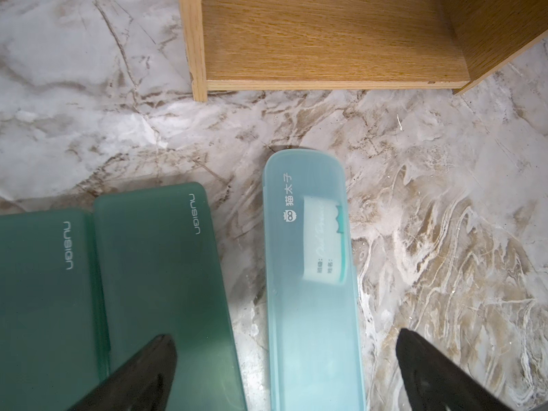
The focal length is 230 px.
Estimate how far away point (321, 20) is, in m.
0.223
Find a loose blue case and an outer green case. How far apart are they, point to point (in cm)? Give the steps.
Loose blue case: pixel (310, 284), depth ≈ 18.2 cm
Outer green case: pixel (25, 302), depth ≈ 12.6 cm
Difference in the image plane ≈ 16.1 cm
Depth difference = 18.2 − 12.6 = 5.6 cm
Distance = √(difference in the image plane² + depth difference²) = √(16.1² + 5.6²) = 17.0 cm
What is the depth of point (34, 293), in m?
0.128
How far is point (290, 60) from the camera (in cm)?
20.6
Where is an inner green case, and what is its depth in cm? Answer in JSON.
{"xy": [161, 267], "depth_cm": 14.9}
